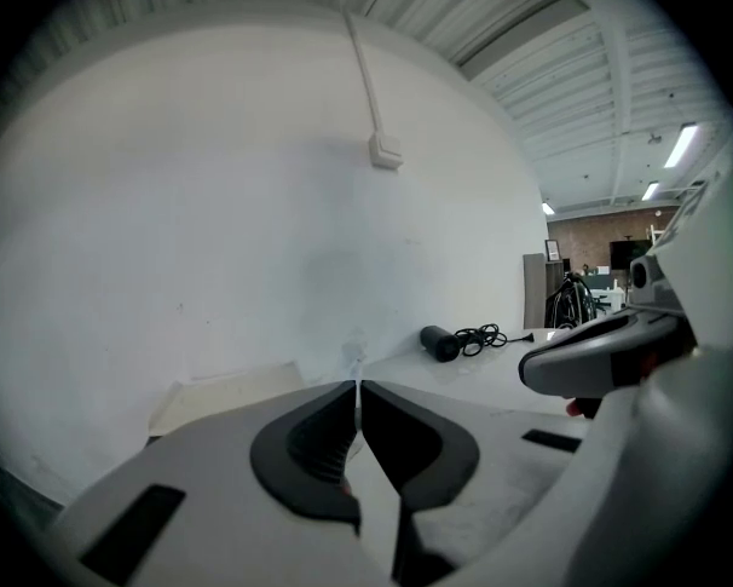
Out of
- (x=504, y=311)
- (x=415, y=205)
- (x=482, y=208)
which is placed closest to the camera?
(x=415, y=205)

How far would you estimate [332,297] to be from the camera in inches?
16.47

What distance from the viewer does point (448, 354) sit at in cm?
43.0

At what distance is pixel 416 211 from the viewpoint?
1.715 feet

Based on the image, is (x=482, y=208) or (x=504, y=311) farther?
(x=504, y=311)

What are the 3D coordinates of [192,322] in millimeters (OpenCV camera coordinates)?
(-354, 60, 284)

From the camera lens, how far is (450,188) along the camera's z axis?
1.962ft

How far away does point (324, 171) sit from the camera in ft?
1.288

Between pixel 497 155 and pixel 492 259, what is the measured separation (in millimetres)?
734

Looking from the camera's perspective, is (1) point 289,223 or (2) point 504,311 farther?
(2) point 504,311

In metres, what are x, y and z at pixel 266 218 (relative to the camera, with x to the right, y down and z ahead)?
(-0.212, -0.161, 0.344)

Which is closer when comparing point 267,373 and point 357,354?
point 267,373

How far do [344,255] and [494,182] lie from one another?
950 millimetres

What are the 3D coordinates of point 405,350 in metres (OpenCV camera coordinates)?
(0.117, 0.168, 0.522)

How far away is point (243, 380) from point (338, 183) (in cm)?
49.0

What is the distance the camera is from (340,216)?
1.370 feet

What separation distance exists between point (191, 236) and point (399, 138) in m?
0.646

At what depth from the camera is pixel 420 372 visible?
416 millimetres

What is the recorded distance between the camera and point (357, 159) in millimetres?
429

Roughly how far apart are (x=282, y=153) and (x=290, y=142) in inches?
1.59

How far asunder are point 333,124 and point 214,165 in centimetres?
32.6

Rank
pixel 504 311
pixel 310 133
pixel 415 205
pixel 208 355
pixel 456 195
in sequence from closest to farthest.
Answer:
pixel 208 355 < pixel 310 133 < pixel 415 205 < pixel 456 195 < pixel 504 311

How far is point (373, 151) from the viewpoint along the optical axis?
431 millimetres
